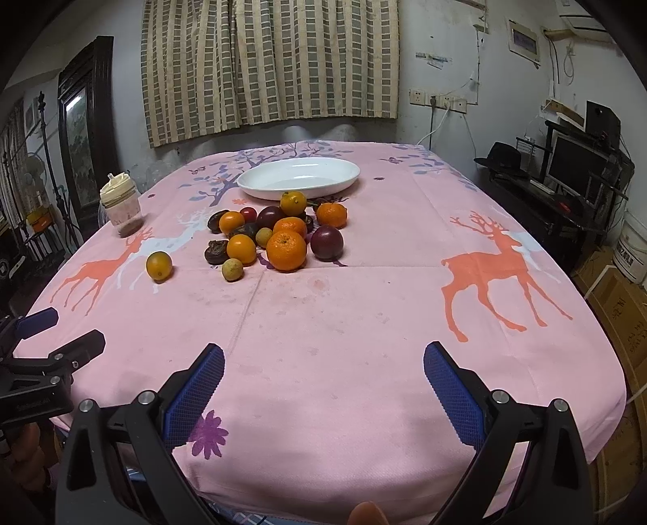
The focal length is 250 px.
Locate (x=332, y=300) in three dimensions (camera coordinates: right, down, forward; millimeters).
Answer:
(7, 24, 235)

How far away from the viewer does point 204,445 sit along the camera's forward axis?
12.5cm

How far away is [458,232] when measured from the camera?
32.2 cm

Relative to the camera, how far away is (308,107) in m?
1.01

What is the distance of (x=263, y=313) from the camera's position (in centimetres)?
22.7

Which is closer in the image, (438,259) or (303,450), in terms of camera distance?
(303,450)

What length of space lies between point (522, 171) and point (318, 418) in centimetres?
141.5

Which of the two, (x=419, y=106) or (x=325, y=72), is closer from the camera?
(x=325, y=72)

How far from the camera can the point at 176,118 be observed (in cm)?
99.0

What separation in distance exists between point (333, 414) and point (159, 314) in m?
0.21

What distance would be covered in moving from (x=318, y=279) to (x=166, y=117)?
145.6 cm

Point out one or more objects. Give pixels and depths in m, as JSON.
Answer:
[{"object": "white dish", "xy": [299, 177], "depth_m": 0.537}]

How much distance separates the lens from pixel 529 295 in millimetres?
216

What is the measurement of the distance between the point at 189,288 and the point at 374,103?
1.17 metres

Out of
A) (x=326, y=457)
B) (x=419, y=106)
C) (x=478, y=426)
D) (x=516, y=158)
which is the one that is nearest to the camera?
(x=478, y=426)

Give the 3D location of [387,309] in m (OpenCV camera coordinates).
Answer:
(0.057, 0.032, 0.221)

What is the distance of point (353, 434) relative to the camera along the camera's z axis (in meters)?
0.14

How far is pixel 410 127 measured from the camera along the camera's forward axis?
1112 millimetres
